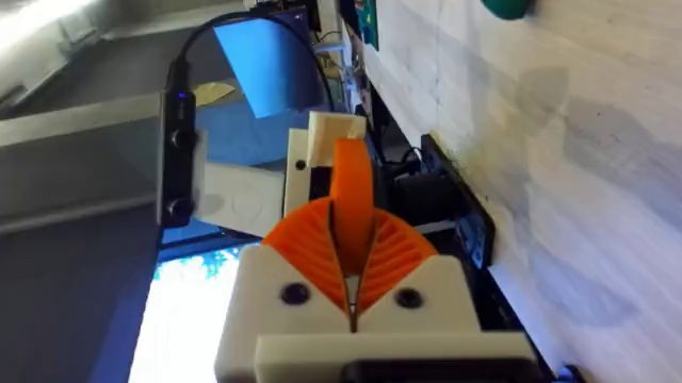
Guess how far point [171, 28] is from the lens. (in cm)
605.9 cm
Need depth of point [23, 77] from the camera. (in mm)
4953 mm
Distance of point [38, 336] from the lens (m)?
3.099 m
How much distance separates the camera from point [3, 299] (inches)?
132.3 in
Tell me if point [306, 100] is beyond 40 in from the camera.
Yes
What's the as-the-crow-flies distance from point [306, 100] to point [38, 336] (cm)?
301.0 cm
